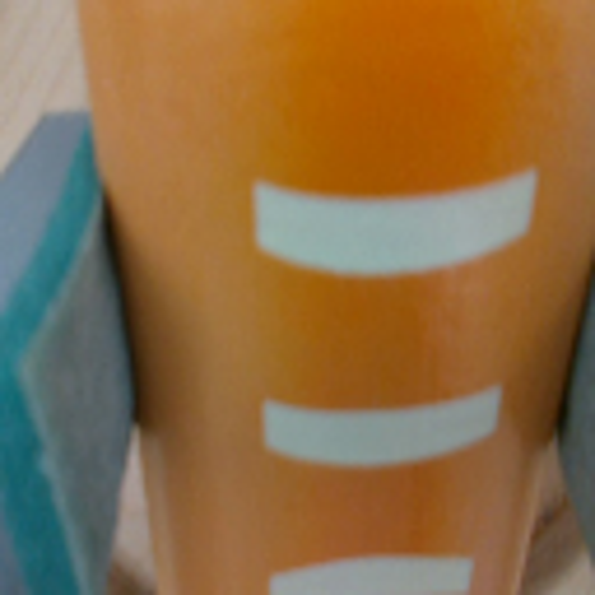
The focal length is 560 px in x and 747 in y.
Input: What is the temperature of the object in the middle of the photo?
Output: The photo can't show how warm or cold it is.
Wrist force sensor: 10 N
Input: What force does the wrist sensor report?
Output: 10 N
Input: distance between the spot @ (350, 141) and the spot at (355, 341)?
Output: ~0.8 in
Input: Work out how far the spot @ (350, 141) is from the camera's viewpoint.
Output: ~2.4 in
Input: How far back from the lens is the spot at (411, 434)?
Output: ~3.0 in
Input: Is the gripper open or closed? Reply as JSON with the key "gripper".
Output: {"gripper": "open"}
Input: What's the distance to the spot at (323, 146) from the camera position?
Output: ~2.4 in
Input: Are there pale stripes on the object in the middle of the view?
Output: Yes, there are.
